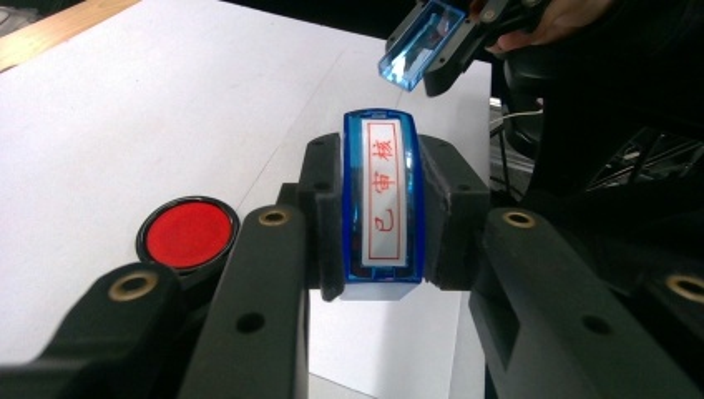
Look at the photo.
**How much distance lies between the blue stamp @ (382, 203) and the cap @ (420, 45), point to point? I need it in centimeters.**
13.3cm.

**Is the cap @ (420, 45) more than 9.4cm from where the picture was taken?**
Yes.

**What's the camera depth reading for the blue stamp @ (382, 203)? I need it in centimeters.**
10.0cm.

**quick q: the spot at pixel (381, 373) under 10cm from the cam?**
No.

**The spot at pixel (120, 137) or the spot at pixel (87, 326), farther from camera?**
The spot at pixel (120, 137).

